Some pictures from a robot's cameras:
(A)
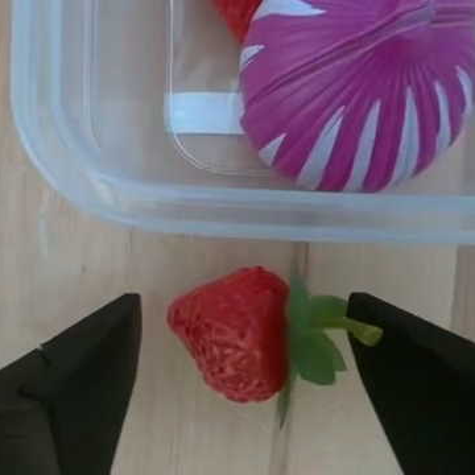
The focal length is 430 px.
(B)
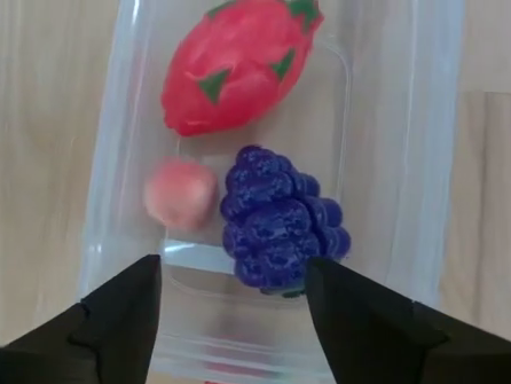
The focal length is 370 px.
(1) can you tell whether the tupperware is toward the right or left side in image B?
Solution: right
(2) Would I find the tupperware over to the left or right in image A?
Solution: left
